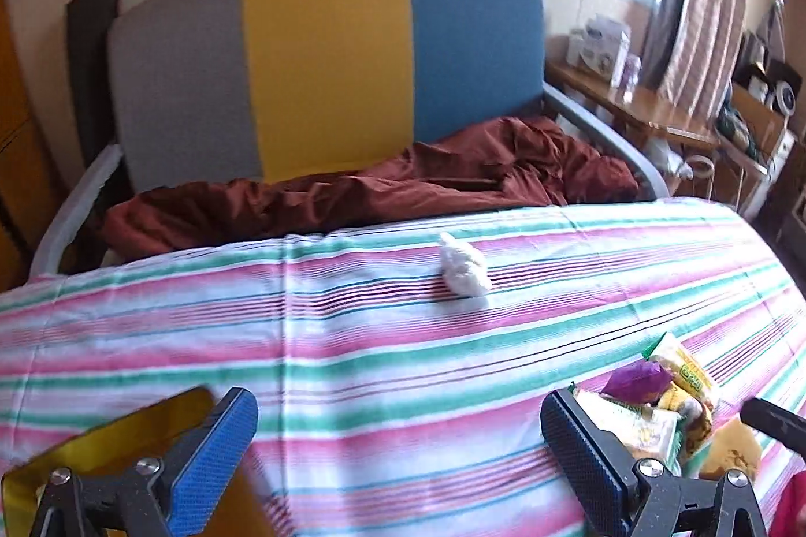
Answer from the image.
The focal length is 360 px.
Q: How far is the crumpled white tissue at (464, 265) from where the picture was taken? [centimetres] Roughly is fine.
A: Estimated at 31 cm.
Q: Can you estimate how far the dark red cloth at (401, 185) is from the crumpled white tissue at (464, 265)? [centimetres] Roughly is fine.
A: Roughly 15 cm in a straight line.
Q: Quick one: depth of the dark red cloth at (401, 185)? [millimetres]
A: The depth is 406 mm.
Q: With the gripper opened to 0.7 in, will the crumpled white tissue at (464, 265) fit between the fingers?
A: no
